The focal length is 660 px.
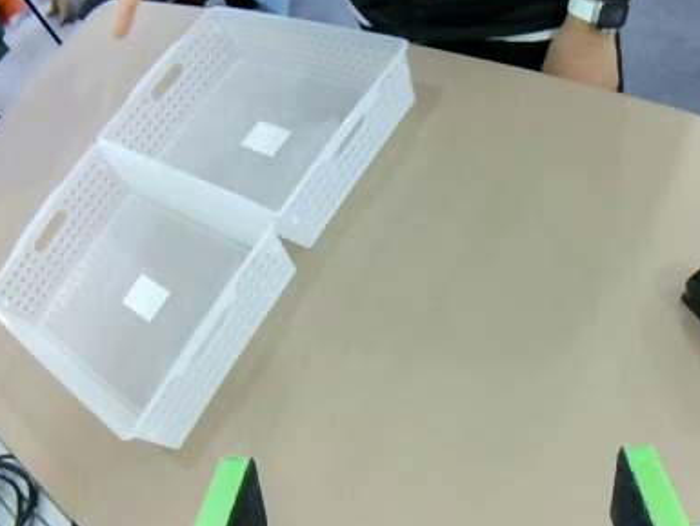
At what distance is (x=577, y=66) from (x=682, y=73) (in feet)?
4.124

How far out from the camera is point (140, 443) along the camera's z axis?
0.569 m

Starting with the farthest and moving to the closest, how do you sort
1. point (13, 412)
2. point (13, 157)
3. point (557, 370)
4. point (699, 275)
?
point (13, 157) > point (13, 412) > point (557, 370) > point (699, 275)

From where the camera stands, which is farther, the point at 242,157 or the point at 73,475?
the point at 242,157

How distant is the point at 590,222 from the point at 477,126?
153 millimetres

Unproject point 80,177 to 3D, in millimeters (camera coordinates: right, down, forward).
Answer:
(-296, -94, 683)

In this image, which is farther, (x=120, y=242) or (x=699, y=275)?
(x=120, y=242)

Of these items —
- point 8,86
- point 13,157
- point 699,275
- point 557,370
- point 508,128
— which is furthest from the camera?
point 8,86

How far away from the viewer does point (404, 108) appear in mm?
640

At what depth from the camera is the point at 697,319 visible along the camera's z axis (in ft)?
1.472

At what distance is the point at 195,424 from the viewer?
0.557 m

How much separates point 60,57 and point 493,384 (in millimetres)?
886

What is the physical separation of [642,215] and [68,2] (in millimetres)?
2894

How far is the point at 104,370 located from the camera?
623mm

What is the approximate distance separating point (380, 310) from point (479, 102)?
23.2 cm

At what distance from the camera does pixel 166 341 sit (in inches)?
24.07

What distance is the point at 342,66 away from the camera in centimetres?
67.1

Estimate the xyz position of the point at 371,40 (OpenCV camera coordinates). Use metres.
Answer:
(0.018, -0.214, 0.615)

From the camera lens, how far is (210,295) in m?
0.619

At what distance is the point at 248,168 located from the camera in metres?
0.687

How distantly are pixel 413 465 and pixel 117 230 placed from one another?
0.431 m

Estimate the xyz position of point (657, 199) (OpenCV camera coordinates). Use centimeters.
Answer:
(25.5, -5.5, 50.9)

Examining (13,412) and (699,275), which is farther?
(13,412)
